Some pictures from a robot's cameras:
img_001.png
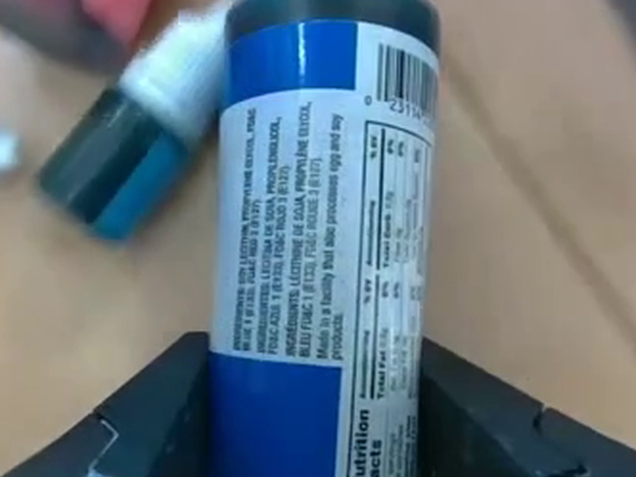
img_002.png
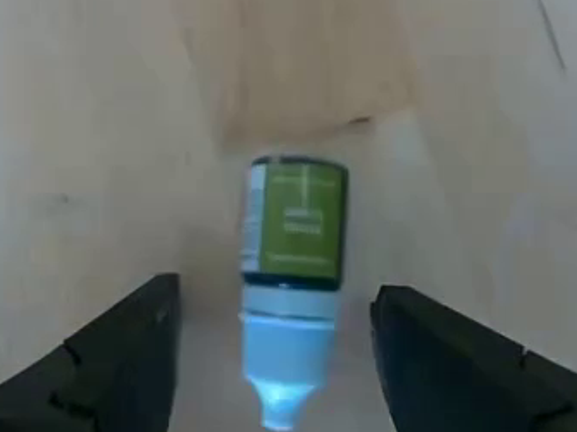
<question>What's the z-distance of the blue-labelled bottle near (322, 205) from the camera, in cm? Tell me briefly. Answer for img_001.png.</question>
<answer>It's 8.4 centimetres away.</answer>
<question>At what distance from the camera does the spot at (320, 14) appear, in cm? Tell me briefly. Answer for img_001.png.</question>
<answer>It's about 8.6 centimetres away.</answer>
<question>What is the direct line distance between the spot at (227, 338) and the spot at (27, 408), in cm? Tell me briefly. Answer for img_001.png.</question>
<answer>Roughly 5.1 centimetres in a straight line.</answer>
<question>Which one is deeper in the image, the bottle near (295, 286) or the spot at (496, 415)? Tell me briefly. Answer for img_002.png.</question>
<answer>Farther: the bottle near (295, 286)</answer>
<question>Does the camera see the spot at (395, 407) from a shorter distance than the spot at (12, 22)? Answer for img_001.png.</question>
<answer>yes</answer>
